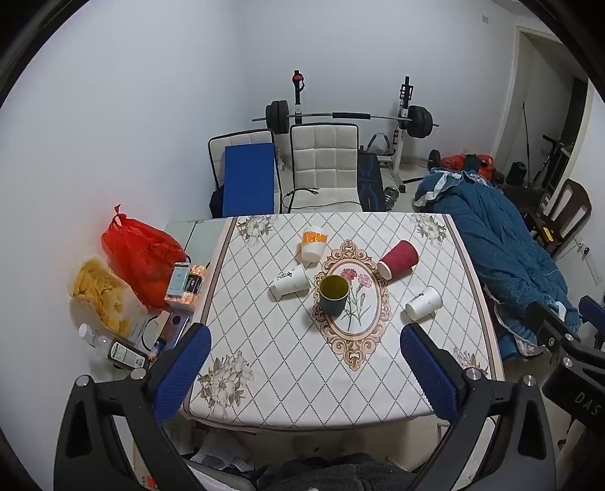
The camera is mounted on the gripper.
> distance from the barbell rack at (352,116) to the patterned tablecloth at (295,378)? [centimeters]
The distance is about 205.1 cm.
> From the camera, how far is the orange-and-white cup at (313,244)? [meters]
Its depth is about 0.690 m.
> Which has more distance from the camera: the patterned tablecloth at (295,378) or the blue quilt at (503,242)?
That would be the blue quilt.
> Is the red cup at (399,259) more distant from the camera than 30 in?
Nope
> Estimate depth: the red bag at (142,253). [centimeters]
About 57.8 cm.
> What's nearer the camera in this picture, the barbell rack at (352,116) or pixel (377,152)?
Looks like the barbell rack at (352,116).
